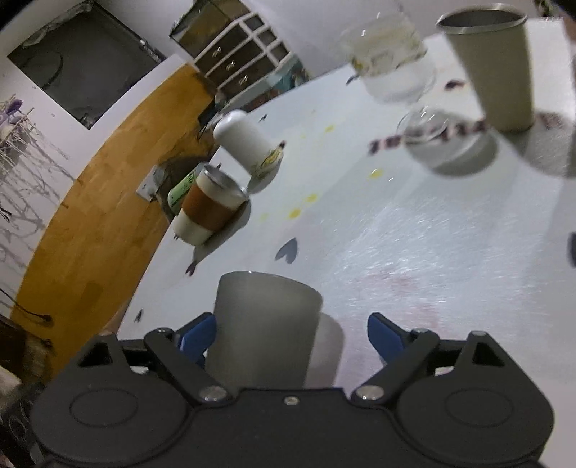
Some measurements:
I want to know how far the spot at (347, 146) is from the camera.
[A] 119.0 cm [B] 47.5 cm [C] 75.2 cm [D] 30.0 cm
[D]
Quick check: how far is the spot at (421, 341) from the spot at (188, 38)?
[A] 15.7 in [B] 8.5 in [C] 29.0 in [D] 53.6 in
[D]
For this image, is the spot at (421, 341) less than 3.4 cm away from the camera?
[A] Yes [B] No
[B]
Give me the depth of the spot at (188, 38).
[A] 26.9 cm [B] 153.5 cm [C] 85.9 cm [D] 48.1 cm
[C]
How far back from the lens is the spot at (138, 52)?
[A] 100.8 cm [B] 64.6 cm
[A]
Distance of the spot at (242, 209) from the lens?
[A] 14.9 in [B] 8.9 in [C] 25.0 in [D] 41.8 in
[A]
